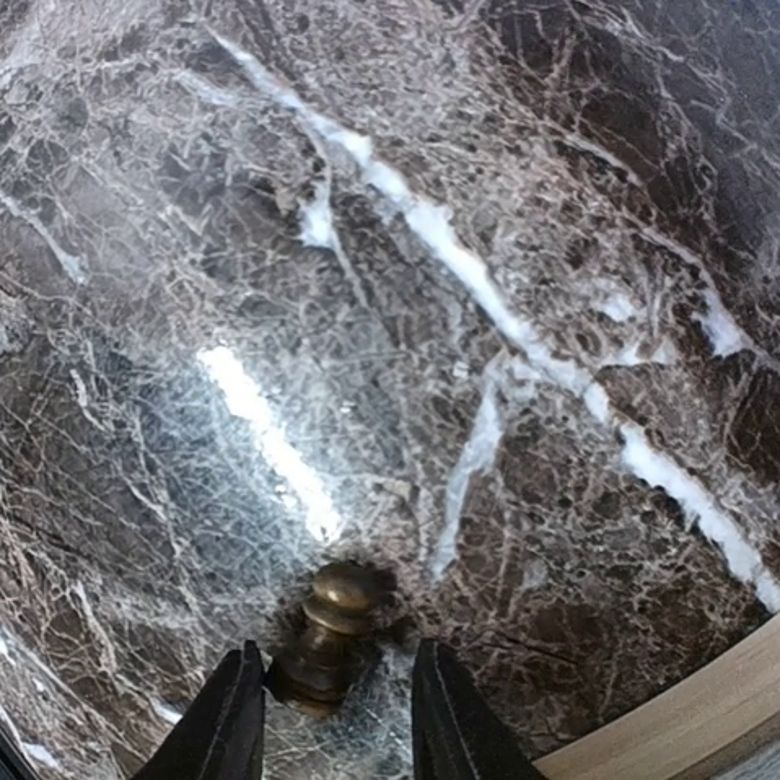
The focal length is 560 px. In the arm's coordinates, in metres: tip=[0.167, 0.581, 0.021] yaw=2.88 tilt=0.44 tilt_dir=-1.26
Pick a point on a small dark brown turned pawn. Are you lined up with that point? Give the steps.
Small dark brown turned pawn: pixel (313, 673)
Spot straight below the gripper: (340, 670)
Offset right in the picture ≈ -0.005 m
Offset up in the picture ≈ -0.001 m
Picture right, in the arm's axes = (cos(yaw), sin(yaw)) = (cos(2.88), sin(2.88)) = (-0.966, 0.259)
Picture up, in the arm's axes = (-sin(yaw), cos(yaw)) = (-0.259, -0.966)
Move = offset right × picture right + offset up × picture up = -0.005 × (-0.966, 0.259) + (-0.001) × (-0.259, -0.966) = (0.005, 0.000) m
Target = tip + move = (0.167, 0.581) + (0.005, 0.000) = (0.172, 0.581) m
Length of the move = √(0.005² + 0.000²) = 0.005 m
Lined up (within 0.02 m)? 0.005 < 0.02, so yes
